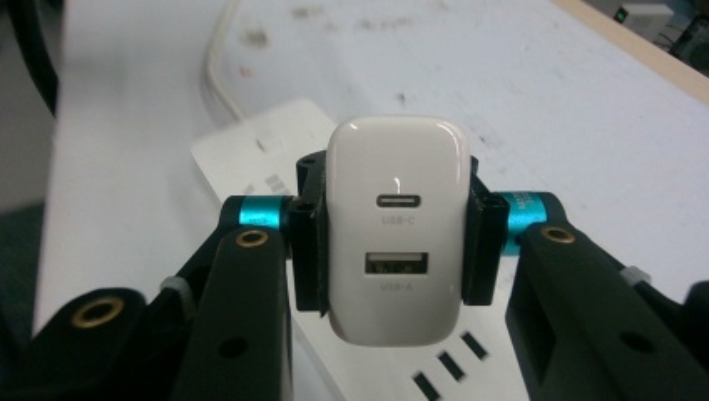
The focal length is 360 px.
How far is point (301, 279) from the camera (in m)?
0.082
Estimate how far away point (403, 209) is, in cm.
8.0
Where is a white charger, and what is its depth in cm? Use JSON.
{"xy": [397, 167], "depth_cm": 8.0}
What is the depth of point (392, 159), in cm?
8.0
